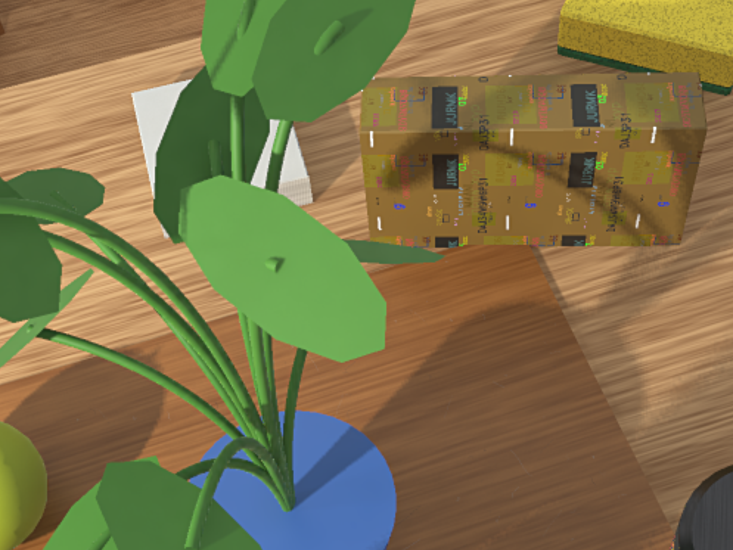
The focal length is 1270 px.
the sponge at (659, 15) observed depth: 0.72 metres
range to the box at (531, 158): 0.61 metres
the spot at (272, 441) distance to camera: 0.46 metres
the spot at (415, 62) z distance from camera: 0.75 metres
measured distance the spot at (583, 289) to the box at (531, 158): 0.08 metres
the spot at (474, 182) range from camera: 0.63 metres
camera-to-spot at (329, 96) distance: 0.35 metres
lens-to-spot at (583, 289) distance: 0.65 metres
